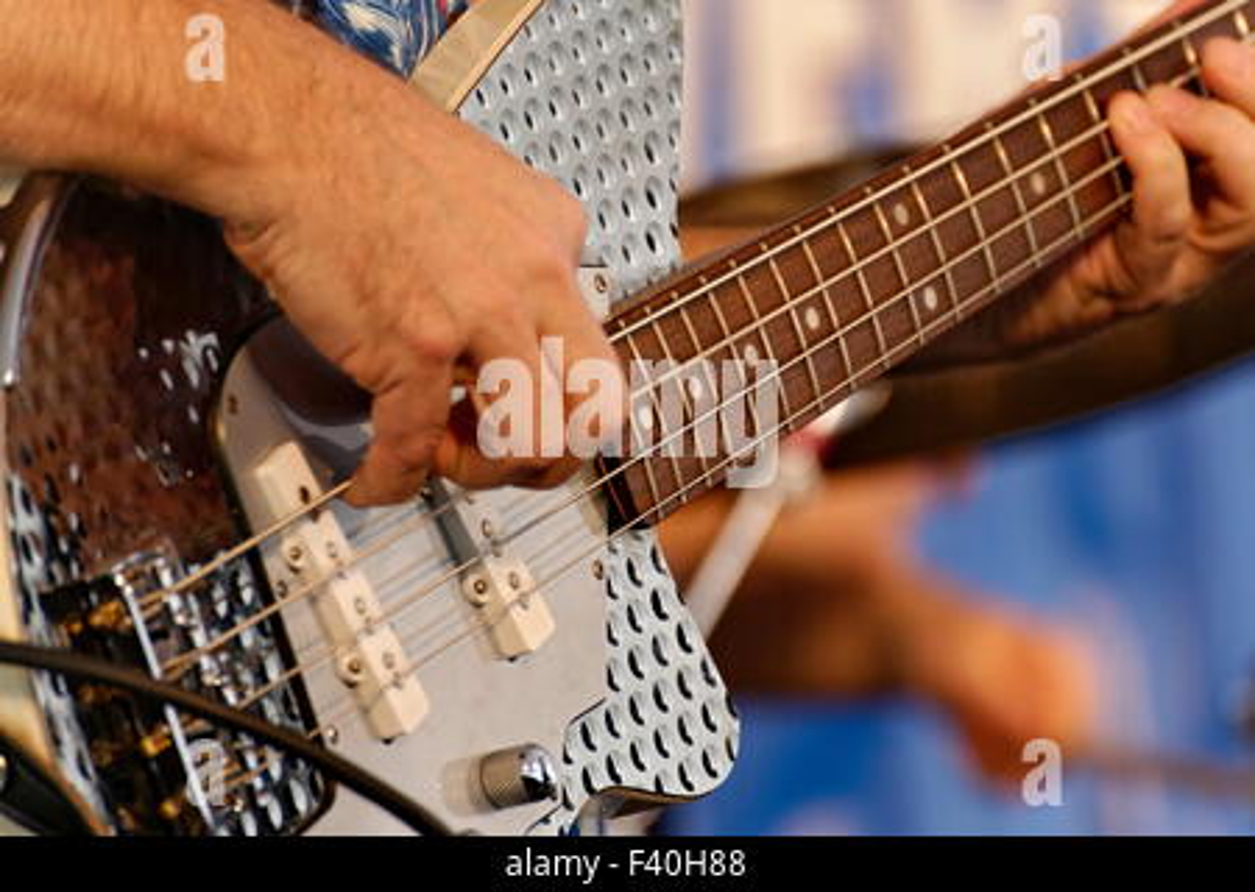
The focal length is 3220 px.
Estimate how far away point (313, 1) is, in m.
1.018
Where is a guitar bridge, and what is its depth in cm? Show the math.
Pixel: (174, 742)
Opposite edges: (118, 567), (252, 834)
Apparent size = sqrt((252 - 118)^2 + (834 - 567)^2) = 299 px
Physical size: about 8.5 cm
Distance from the camera = focal length * physical size / apparent size = 3220 * 8.5 / 299 = 91.5 cm
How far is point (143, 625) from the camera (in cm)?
90.8
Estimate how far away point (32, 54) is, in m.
0.862
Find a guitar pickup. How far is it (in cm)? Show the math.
Pixel: (336, 592)
Opposite edges: (263, 461), (408, 731)
Apparent size = sqrt((408 - 263)^2 + (731 - 461)^2) = 306 px
Physical size: about 9.2 cm
Distance from the camera = focal length * physical size / apparent size = 3220 * 9.2 / 306 = 96.8 cm
